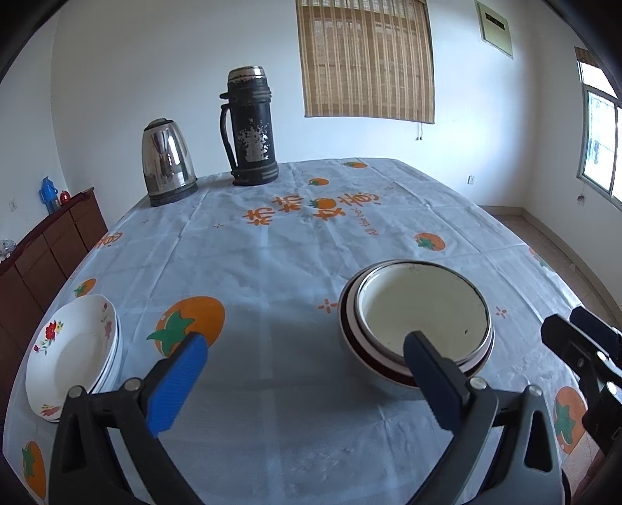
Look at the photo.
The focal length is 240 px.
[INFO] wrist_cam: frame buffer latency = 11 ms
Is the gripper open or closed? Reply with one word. Open
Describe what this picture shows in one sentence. Robot gripper fingers reach over a table with a fruit-print cloth, which holds a stack of white dishes, some nested bowls, a metal kettle and a dark flask with a handle.
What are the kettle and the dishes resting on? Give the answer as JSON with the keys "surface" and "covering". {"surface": "table", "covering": "pale tablecloth with orange fruit print"}
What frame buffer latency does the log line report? 11 ms
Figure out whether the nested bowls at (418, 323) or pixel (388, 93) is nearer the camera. The nested bowls at (418, 323).
